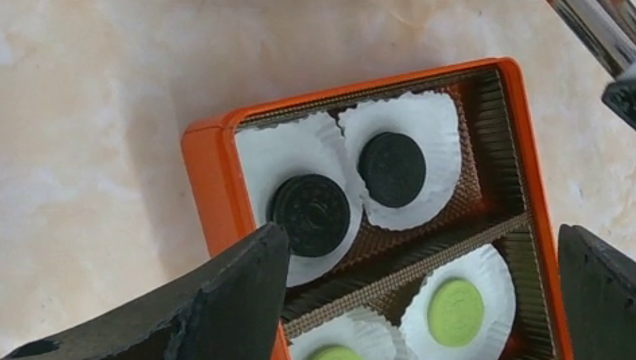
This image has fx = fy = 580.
| camera-to-spot at (321,180) distance | 33.1cm |
| the spot at (305,20) range from camera | 34.5cm |
| additional distance the spot at (320,233) beyond the orange box at (210,174) | 4.7cm |
| spatial distance the orange box at (210,174) to the spot at (441,174) | 16.1cm |
| the white paper cup at (439,128) distance from lens | 37.9cm |
